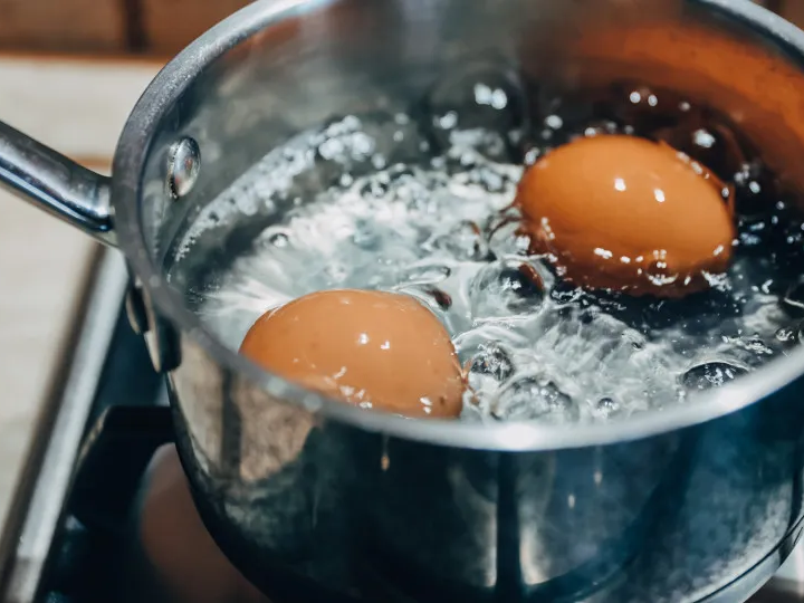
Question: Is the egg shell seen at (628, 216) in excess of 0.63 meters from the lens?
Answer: no

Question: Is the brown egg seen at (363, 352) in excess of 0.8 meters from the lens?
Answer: no

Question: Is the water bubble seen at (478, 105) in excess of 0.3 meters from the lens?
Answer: yes

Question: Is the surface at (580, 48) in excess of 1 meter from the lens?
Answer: no

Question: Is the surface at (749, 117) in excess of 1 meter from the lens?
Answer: no

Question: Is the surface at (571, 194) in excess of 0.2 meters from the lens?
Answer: yes

